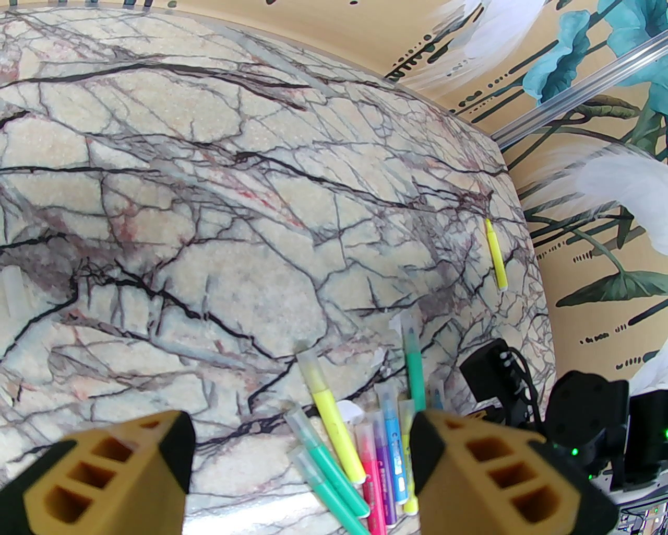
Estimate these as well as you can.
Prompt: For this image, determine the depth of the spot at [379, 42].
Response: Roughly 45.5 centimetres

Prompt: quick check: the pale short tube located at [12, 290] or the yellow pen located at [495, 255] closer to cam?
Response: The pale short tube

Prompt: how far away is the pale short tube located at [12, 290] from the spot at [379, 42]
Response: Roughly 55.6 centimetres

Prompt: From this vantage point, how far off is the spot at [48, 332]?
Response: Roughly 17.7 centimetres

Prompt: Any idea how far the yellow pen located at [495, 255] is from the spot at [522, 210]?
Response: Roughly 28.2 centimetres

Prompt: If you measured from the camera, would the spot at [522, 210] or the spot at [138, 144] be closer?
Response: The spot at [138, 144]

Prompt: Depth of the spot at [544, 239] from the viewer?
Response: Roughly 67.4 centimetres

Prompt: How far does the spot at [379, 432] lie from the point of view of this shot?
Response: Roughly 27.8 centimetres

